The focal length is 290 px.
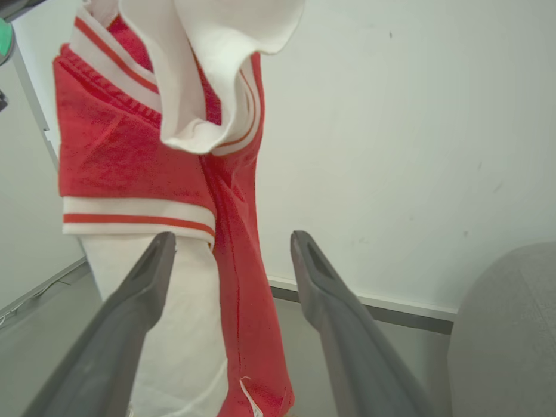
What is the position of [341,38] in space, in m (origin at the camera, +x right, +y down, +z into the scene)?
(0.102, -0.279, 0.508)

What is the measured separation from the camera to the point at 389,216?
59.3 cm

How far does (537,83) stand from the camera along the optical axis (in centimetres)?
44.7

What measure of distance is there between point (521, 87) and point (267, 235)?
1.682ft

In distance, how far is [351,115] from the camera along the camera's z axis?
21.56 inches

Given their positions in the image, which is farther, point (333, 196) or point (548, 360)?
point (333, 196)

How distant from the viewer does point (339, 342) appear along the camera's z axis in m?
0.068

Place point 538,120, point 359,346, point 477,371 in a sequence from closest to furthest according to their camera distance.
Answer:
point 359,346, point 477,371, point 538,120

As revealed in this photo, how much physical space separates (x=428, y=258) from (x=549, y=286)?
27.3 centimetres

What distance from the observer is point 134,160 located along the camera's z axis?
13.7cm

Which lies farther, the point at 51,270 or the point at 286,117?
the point at 51,270

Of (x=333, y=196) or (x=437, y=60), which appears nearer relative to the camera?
(x=437, y=60)

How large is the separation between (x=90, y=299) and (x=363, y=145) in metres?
0.931

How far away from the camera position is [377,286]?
66.3 cm

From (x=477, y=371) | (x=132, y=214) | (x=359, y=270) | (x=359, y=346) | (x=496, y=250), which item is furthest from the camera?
(x=359, y=270)

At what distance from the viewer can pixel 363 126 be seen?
0.548m

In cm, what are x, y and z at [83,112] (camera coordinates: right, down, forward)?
(-9.2, -4.6, 12.8)

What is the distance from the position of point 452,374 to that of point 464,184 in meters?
0.308

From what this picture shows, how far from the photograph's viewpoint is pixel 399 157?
54.7 centimetres

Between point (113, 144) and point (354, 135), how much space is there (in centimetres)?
48.9

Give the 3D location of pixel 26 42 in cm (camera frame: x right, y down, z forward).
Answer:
(-66.7, -44.8, 70.2)

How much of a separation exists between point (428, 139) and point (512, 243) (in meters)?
0.237

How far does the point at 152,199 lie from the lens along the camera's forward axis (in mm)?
142
